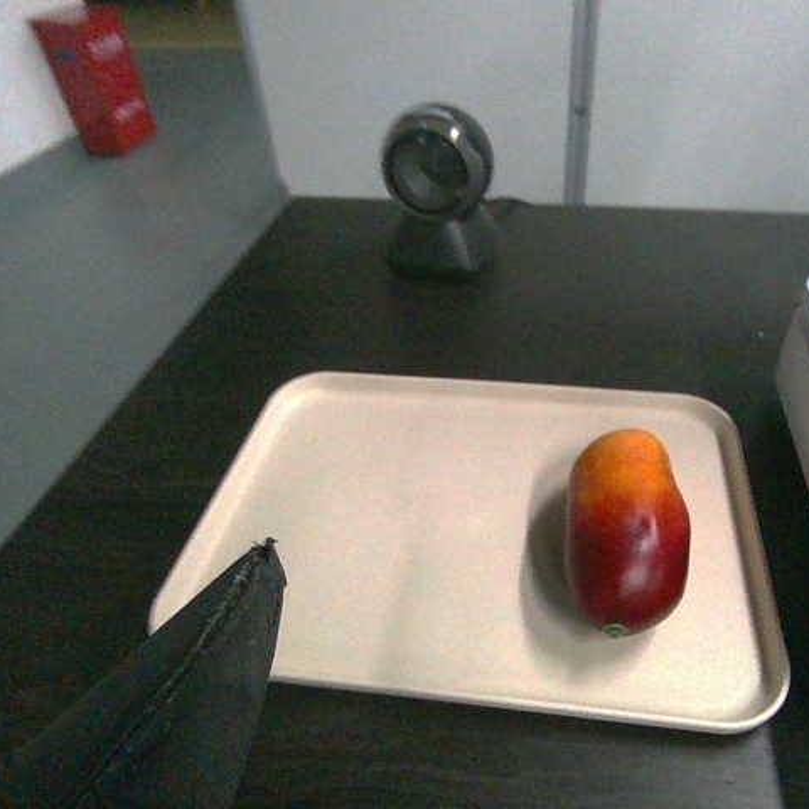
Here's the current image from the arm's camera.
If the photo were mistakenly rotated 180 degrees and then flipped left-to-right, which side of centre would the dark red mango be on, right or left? right
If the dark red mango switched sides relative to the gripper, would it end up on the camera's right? no
